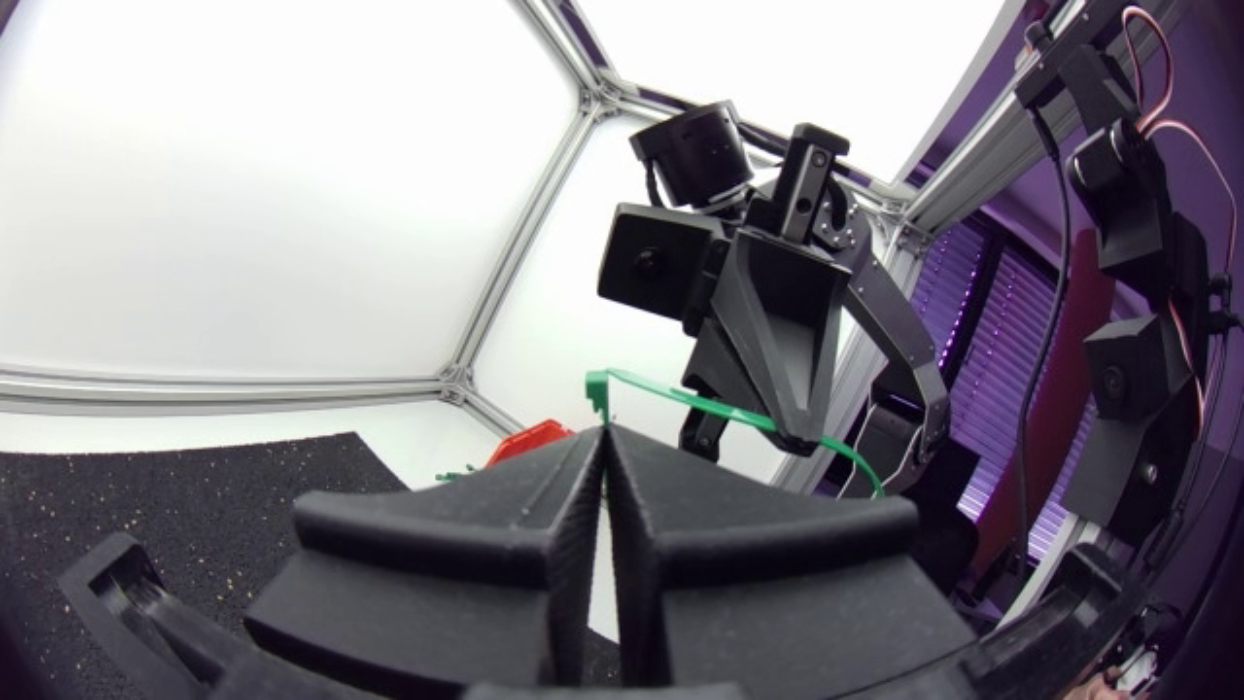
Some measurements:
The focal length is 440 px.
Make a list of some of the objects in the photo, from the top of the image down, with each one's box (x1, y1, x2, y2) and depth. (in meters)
purple window blind: [912, 226, 984, 366]; 2.048 m
red plastic object: [486, 420, 573, 467]; 0.754 m

